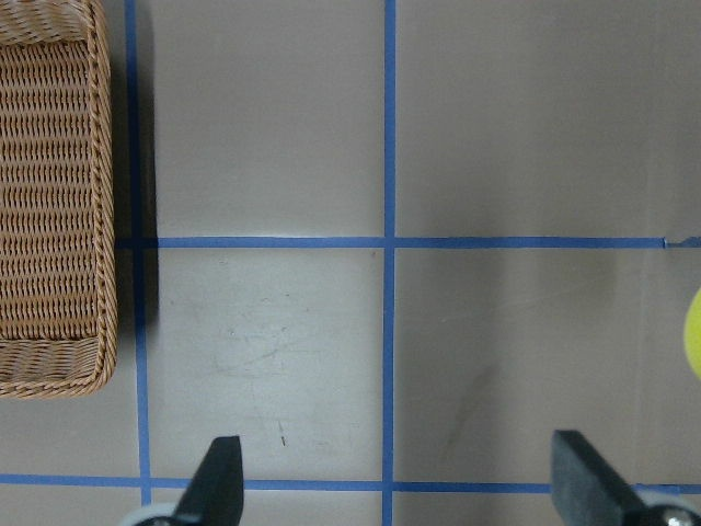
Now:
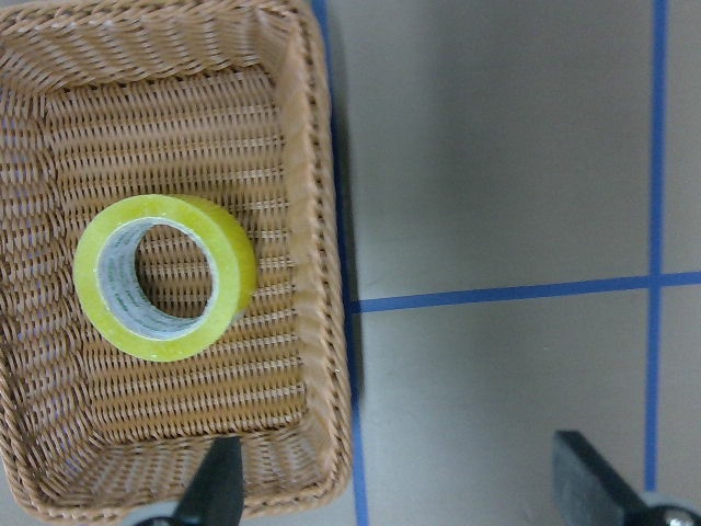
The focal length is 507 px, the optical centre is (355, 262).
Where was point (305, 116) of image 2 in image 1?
[89, 75]
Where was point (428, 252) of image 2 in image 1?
[214, 203]
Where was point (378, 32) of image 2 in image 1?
[179, 24]
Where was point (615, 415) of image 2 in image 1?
[368, 355]
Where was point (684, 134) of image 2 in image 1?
[420, 120]
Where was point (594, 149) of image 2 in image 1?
[348, 128]
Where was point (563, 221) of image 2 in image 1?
[324, 185]
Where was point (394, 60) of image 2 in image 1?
[191, 47]
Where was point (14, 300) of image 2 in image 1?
out of view
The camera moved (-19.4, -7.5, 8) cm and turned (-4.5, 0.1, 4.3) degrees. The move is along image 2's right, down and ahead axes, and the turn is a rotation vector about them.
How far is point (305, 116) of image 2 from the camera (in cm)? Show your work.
Match in image 1: (89, 75)
Lens distortion: small
With the camera's turn undone = (89, 75) rotated by (4.5, -0.1, -4.3) degrees = (64, 50)
Parallax in x = 64 − 305 = -241 px
Pixels from centre = 64 − 355 = -291 px
Depth = (focal length × move right − pixels from centre × move ahead) ÷ parallax = (507 × (-19.4) − (-291) × 8) ÷ (-241) = (-9835.8 − (-2328)) ÷ (-241) = -7507.8 ÷ (-241) = 31.2 cm
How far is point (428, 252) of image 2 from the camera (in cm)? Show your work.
Match in image 1: (214, 203)
Lens distortion: small
With the camera's turn undone = (214, 203) rotated by (4.5, -0.1, -4.3) degrees = (206, 173)
Parallax in x = 206 − 428 = -222 px
Pixels from centre = 206 − 355 = -149 px
Depth = (focal length × move right − pixels from centre × move ahead) ÷ parallax = (507 × (-19.4) − (-149) × 8) ÷ (-222) = (-9835.8 − (-1192)) ÷ (-222) = -8643.8 ÷ (-222) = 38.9 cm
